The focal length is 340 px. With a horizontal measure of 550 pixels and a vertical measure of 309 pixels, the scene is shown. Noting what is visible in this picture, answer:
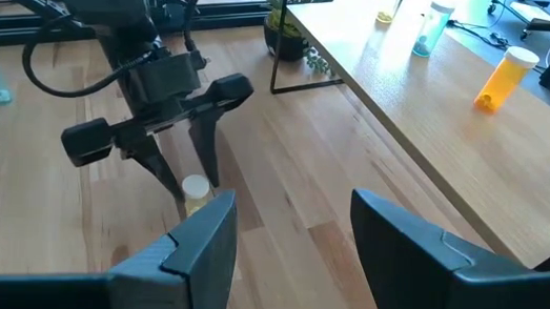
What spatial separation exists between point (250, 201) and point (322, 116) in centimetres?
20.2

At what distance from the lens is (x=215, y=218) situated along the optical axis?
8.3 cm

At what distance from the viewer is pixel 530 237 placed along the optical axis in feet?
0.80

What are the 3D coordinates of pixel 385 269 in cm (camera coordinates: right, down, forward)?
(2.7, 2.8, 8.5)

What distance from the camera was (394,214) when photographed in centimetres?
8.6

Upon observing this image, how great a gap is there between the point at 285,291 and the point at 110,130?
8.83 inches

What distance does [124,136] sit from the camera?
292 mm

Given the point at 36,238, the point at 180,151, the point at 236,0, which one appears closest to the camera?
the point at 36,238

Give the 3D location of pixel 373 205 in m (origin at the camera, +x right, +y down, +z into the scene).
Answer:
(0.026, 0.014, 0.092)

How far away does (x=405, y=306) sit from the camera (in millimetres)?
76

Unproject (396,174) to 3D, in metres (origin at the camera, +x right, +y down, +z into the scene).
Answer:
(0.167, 0.028, 0.472)

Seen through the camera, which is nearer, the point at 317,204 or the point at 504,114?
the point at 504,114

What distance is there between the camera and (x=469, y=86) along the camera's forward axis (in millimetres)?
372

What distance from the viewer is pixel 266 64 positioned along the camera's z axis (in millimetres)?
614

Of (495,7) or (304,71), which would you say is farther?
(495,7)

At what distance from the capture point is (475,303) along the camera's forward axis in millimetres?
55

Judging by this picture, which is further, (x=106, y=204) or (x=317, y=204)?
(x=317, y=204)

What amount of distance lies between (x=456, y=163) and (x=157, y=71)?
26.7 cm

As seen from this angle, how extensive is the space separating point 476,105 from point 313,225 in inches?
8.45

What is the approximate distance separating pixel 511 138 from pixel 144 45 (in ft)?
1.16

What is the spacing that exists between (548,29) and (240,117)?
359.9 cm

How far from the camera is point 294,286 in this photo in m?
0.35

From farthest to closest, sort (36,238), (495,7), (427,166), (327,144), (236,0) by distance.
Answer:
1. (495,7)
2. (236,0)
3. (327,144)
4. (36,238)
5. (427,166)
